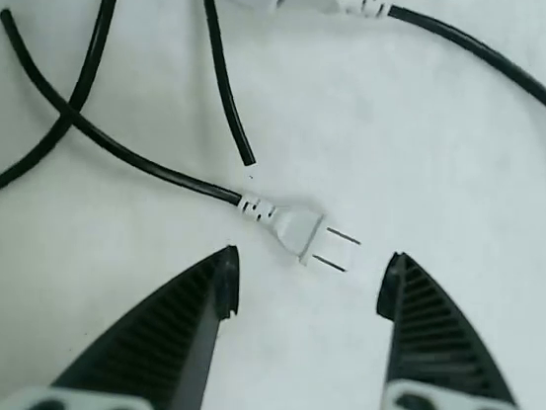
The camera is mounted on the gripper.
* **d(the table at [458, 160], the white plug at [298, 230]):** 2.9 in
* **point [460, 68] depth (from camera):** 7.2 in
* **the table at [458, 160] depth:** 7.5 in
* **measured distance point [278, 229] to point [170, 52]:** 3.4 in
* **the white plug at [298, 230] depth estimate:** 7.7 in
